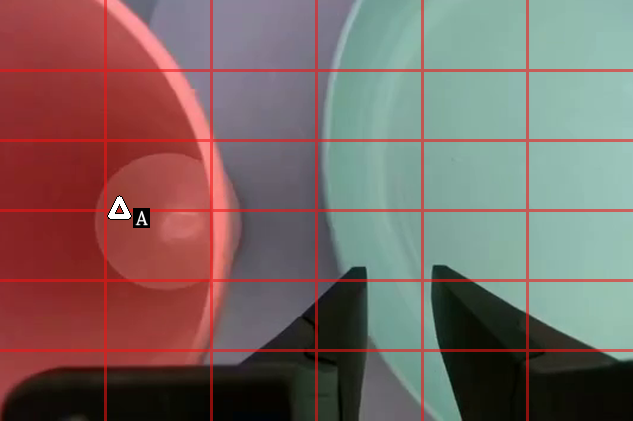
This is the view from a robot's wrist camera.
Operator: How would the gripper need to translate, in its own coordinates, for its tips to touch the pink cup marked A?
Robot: Left by 4.0 inches, then up by 0.3 inches, then forward by 1.6 inches.
